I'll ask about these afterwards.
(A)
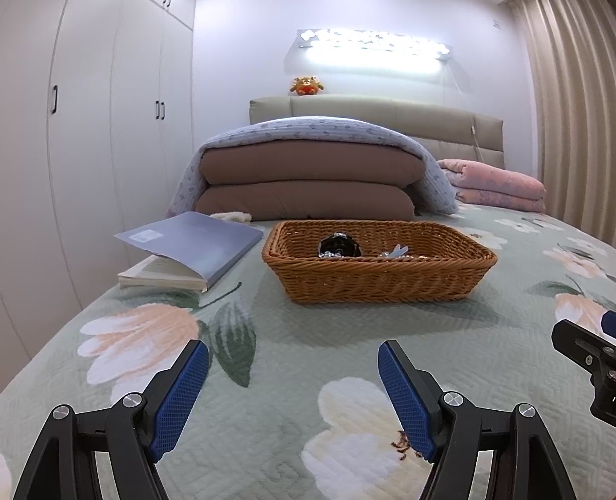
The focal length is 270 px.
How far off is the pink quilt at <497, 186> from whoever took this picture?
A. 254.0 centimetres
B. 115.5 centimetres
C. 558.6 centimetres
B.

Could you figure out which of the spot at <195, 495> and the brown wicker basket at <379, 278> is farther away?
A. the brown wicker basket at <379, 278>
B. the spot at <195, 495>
A.

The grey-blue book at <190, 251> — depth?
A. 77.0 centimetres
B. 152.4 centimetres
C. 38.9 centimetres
C.

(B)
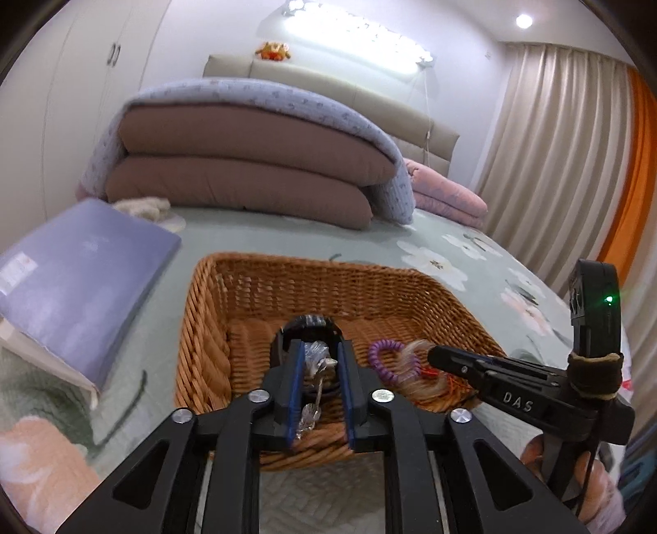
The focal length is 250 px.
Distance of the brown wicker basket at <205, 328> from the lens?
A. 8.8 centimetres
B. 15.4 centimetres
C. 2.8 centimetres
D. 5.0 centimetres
B.

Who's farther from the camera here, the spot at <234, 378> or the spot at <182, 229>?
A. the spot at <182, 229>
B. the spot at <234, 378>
A.

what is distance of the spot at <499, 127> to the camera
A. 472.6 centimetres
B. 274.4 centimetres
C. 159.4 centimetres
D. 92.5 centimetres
C.

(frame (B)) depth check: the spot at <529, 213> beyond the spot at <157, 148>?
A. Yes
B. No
A.

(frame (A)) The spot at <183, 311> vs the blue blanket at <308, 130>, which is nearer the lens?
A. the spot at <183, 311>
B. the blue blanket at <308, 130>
A.

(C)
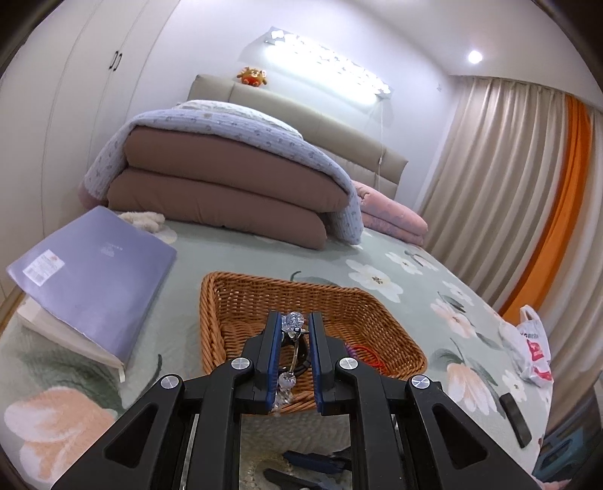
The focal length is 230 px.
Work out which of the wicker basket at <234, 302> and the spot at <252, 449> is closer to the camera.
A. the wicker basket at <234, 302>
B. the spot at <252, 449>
B.

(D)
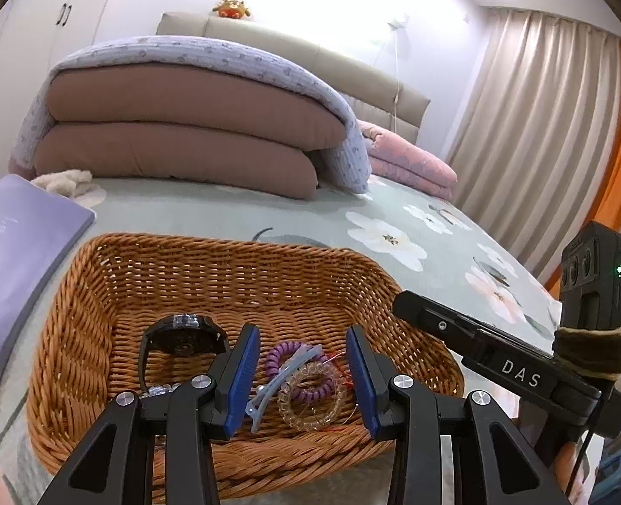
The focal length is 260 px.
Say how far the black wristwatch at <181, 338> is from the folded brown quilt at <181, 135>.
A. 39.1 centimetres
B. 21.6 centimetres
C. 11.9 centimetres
A.

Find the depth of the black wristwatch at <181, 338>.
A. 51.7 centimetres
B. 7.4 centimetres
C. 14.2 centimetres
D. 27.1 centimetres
C.

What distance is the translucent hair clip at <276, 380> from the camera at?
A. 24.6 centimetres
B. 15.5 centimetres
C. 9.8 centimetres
B.

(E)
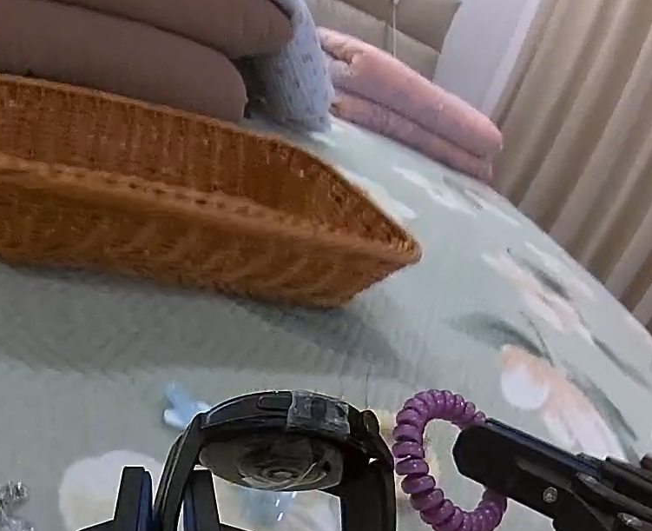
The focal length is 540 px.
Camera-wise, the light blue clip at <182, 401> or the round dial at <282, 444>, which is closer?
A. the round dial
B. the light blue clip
A.

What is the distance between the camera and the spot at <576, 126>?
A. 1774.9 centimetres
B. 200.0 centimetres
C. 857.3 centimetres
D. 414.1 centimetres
B.

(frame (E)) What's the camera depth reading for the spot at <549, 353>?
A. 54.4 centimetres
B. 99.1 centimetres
A.

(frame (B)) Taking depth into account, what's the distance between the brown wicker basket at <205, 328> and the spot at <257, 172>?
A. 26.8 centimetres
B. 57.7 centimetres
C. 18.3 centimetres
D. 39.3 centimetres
D.

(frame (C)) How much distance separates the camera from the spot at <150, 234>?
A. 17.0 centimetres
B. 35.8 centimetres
B.

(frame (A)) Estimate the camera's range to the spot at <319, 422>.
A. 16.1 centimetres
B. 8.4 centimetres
A.

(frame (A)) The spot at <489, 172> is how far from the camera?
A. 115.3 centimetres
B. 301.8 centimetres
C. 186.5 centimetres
A.

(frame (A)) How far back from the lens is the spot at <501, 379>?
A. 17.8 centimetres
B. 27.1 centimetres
A.

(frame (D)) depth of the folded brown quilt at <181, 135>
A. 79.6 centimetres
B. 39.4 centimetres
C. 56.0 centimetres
B.

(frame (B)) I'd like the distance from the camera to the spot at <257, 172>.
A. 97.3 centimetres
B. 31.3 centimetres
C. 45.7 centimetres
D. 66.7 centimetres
C.

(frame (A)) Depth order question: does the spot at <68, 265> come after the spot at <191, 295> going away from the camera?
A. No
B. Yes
B.

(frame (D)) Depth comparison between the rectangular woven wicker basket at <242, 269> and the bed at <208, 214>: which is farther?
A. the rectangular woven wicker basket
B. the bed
B.

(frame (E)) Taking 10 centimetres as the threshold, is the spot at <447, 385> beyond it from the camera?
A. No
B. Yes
B.

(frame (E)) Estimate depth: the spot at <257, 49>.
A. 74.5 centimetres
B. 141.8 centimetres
A.

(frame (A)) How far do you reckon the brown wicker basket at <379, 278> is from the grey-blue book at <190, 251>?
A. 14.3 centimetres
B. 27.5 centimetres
B.

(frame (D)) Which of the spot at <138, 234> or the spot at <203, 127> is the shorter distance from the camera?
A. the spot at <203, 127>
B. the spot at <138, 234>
B.

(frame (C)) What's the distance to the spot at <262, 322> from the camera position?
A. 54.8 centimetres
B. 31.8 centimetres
B.

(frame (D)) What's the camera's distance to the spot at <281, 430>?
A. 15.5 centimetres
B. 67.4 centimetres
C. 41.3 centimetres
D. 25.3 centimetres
A.

